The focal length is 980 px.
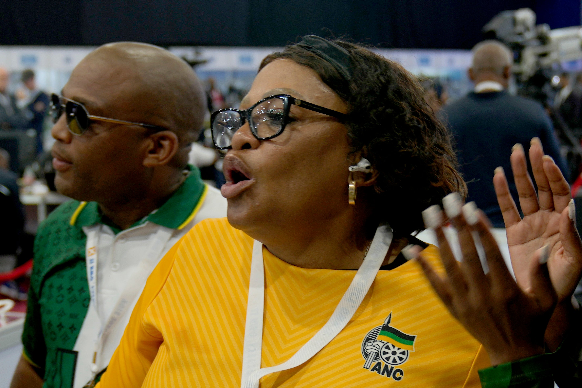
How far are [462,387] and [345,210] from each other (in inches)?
11.6

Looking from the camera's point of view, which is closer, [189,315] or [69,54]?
[189,315]

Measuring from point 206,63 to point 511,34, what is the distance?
21.1 feet

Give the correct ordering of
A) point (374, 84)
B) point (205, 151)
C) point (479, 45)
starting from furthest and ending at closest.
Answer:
point (205, 151), point (479, 45), point (374, 84)

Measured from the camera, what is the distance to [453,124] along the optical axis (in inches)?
179

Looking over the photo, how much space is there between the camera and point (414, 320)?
1140 mm

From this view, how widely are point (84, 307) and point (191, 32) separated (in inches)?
540

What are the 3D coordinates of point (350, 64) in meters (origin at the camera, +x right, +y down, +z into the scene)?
(0.08, -0.17, 1.31)

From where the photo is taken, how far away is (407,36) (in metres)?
17.2

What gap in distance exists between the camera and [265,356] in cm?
115

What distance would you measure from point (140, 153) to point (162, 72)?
0.56 ft

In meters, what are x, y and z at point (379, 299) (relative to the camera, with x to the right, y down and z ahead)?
(0.11, 0.13, 1.17)

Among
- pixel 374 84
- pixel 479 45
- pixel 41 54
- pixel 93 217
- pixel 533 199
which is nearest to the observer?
pixel 533 199

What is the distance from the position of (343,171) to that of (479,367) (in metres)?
0.33

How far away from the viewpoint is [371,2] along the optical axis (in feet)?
55.1

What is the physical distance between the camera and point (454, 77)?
16304mm

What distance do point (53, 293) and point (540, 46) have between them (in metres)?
4.80

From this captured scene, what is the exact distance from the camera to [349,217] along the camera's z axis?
129 centimetres

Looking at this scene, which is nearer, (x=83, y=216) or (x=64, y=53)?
(x=83, y=216)

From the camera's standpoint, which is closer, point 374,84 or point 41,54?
point 374,84

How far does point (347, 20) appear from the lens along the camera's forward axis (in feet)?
53.9

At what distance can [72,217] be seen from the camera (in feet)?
5.86

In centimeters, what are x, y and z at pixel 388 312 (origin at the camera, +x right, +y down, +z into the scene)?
(12, 14, 115)
